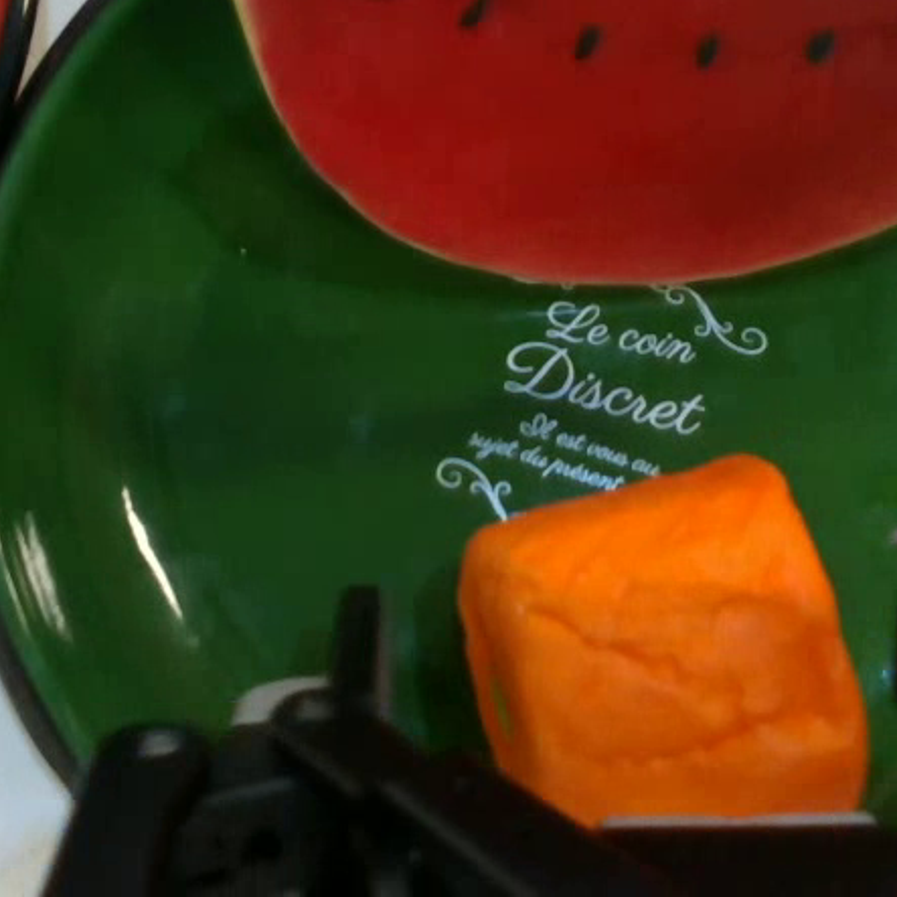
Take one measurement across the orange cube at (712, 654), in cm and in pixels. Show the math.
True span ≈ 6.0 cm
Edges: (480, 718), (840, 620)
Apparent span = √((840 - 480)² + (718 - 620)²) = 373 px
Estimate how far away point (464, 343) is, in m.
0.238
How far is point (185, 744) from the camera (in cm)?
12.2
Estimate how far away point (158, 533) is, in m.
0.222
